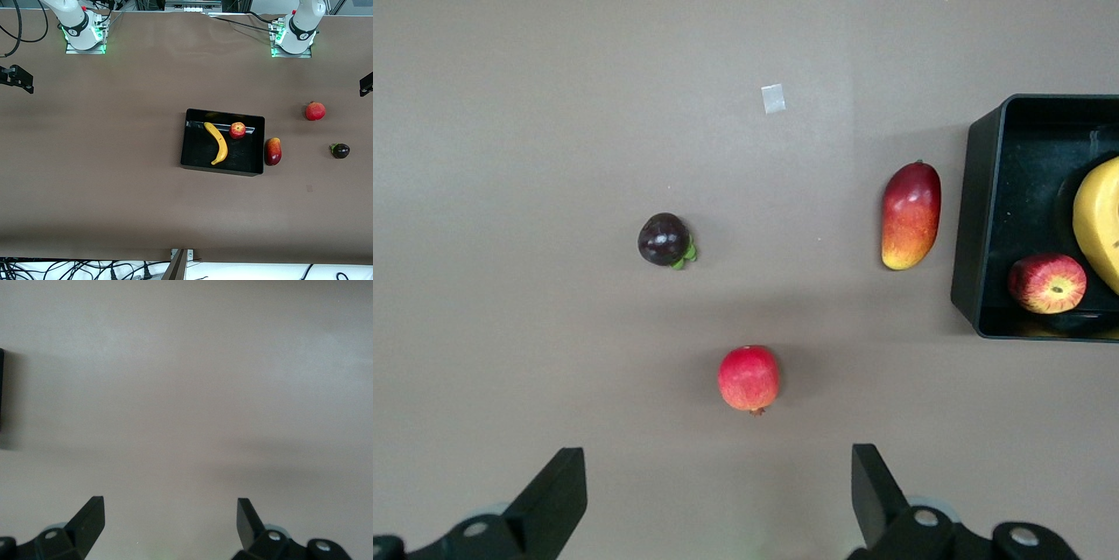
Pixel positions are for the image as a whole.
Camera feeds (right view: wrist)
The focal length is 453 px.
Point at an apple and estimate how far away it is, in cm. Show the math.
Pixel: (1048, 283)
Endpoints: (1048, 253), (1048, 314)
Size in pixels = 314 - 253 = 61 px
Actual size ≈ 6.7 cm
Depth = focal length · actual size / size in pixels = 453 · 6.7 / 61 = 49.8 cm
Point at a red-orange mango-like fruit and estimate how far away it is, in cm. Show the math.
Pixel: (909, 215)
Endpoints: (909, 268), (913, 162)
Size in pixels = √((913 - 909)² + (268 - 162)²) = 106 px
Actual size ≈ 11.8 cm
Depth = focal length · actual size / size in pixels = 453 · 11.8 / 106 = 50.4 cm
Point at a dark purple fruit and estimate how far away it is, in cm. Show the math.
Pixel: (663, 240)
Endpoints: (650, 261), (679, 217)
Size in pixels = √((679 - 650)² + (261 - 217)²) = 53 px
Actual size ≈ 6.1 cm
Depth = focal length · actual size / size in pixels = 453 · 6.1 / 53 = 52.1 cm
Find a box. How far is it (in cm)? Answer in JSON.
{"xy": [974, 210], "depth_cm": 48.8}
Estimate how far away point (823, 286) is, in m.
0.566
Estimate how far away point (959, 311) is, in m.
0.562
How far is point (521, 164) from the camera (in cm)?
56.0
